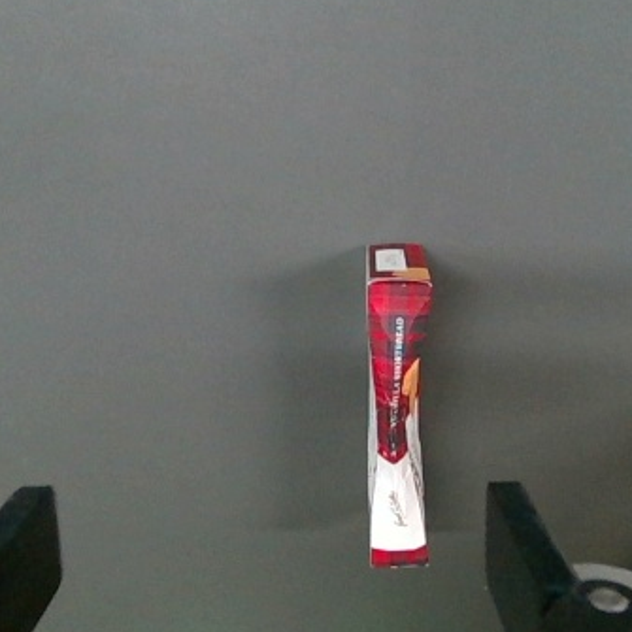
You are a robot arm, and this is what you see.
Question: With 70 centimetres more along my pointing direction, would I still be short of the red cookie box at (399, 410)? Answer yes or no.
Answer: no

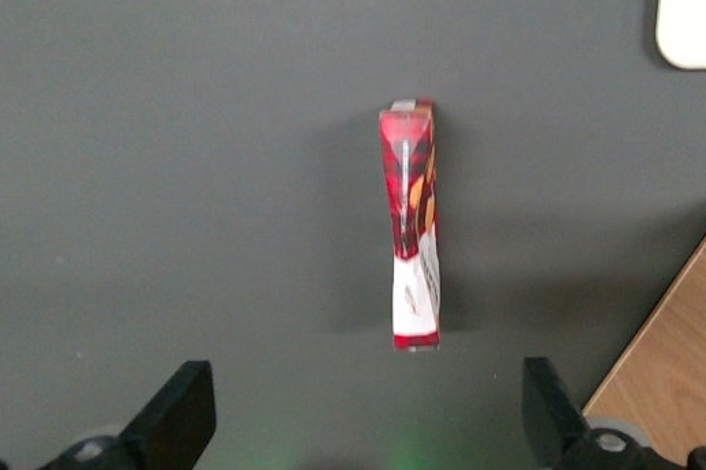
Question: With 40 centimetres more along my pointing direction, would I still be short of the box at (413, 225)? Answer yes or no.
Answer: no

